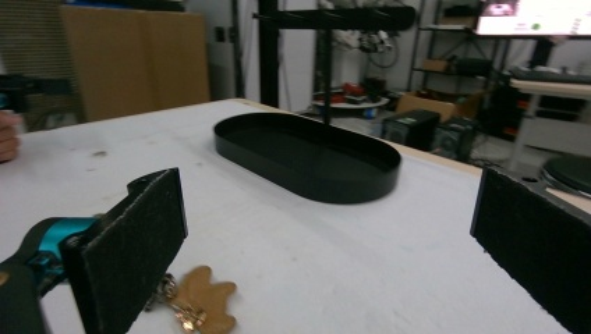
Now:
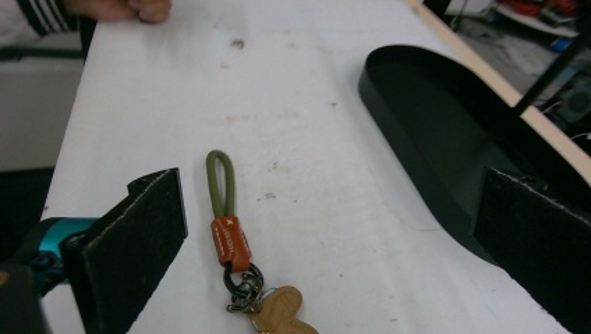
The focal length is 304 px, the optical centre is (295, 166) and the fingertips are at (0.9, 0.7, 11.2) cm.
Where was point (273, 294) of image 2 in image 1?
[186, 277]
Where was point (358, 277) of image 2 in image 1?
[257, 247]
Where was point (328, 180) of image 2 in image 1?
[210, 204]
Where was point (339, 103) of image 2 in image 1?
[203, 162]
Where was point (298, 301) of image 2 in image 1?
[208, 272]
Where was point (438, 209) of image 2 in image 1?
[303, 190]
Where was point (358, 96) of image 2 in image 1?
[218, 154]
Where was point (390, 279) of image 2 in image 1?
[282, 239]
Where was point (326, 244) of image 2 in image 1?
[223, 239]
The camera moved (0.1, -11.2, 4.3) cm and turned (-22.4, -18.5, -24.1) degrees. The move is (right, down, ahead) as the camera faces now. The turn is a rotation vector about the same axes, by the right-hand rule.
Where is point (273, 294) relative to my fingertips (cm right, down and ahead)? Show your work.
Same point in image 1: (186, 277)
Lens distortion: small
Corrected for the turn = (186, 277) rotated by (22.4, 18.5, 24.1) degrees = (281, 124)
Disparity in y = 124 − 294 = -170 px
Pixels from centre = 124 − 166 = -42 px
Depth = (focal length × move down − pixels from centre × move ahead) / disparity = (304 × (-11.2) − (-42) × 4.3) / (-170) = (-3404.8 − (-180.6)) / (-170) = -3224.2 / (-170) = 19.0 cm
Right of the camera = (x − centre x) × depth / focal length = (273 − 295) × 19.0 / 304 = -1.4 cm
Down from the camera = (y − centre y) × depth / focal length = (294 − 166) × 19.0 / 304 = 8.0 cm
Offset = (right, down, depth) − fingertips = (-1.4, 8.0, 19.0) − (0.9, 0.7, 11.2) = (-2.3, 7.3, 7.8) cm
Between the fingers? no
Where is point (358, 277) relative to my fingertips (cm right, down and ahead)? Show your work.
Same point in image 1: (257, 247)
Lens distortion: small
Corrected for the turn = (257, 247) rotated by (22.4, 18.5, 24.1) degrees = (350, 127)
Disparity in y = 127 − 277 = -150 px
Pixels from centre = 127 − 166 = -39 px
Depth = (focal length × move down − pixels from centre × move ahead) / disparity = (304 × (-11.2) − (-39) × 4.3) / (-150) = (-3404.8 − (-167.7)) / (-150) = -3237.1 / (-150) = 21.6 cm
Right of the camera = (x − centre x) × depth / focal length = (358 − 295) × 21.6 / 304 = 4.5 cm
Down from the camera = (y − centre y) × depth / focal length = (277 − 166) × 21.6 / 304 = 7.9 cm
Offset = (right, down, depth) − fingertips = (4.5, 7.9, 21.6) − (0.9, 0.7, 11.2) = (3.6, 7.2, 10.4) cm
Between the fingers? no
